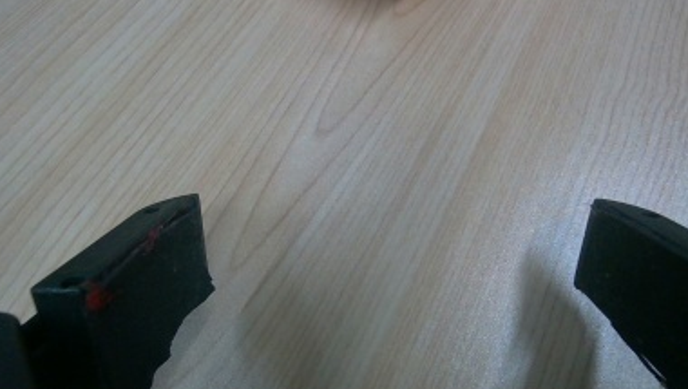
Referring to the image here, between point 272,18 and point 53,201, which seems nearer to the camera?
point 53,201

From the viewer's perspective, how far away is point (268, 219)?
0.119 m

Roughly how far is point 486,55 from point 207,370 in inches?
5.22

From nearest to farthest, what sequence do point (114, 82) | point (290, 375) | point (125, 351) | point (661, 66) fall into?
point (125, 351) → point (290, 375) → point (661, 66) → point (114, 82)

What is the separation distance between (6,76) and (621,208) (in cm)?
21.6

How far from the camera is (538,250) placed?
0.346ft

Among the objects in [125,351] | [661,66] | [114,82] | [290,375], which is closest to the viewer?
[125,351]

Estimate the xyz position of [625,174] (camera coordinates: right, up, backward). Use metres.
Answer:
(0.082, 0.006, -0.112)

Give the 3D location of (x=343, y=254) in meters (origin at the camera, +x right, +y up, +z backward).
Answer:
(0.000, -0.017, -0.112)

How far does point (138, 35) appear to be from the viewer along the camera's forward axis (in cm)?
16.4

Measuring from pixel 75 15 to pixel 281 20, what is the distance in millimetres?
95

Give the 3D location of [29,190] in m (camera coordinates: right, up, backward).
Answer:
(-0.106, 0.001, -0.135)

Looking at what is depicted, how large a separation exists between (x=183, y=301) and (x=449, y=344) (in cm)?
6.4

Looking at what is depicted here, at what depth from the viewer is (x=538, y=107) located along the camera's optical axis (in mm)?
125

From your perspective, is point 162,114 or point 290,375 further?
point 162,114

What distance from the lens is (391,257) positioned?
0.110 meters

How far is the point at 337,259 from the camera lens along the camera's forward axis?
111 millimetres

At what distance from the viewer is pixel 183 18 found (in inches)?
6.50

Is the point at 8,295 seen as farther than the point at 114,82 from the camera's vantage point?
No

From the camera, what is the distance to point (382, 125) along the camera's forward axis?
0.424 feet

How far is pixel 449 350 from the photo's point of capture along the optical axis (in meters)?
0.097

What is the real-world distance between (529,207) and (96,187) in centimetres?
13.7

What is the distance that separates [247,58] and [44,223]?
0.088 meters
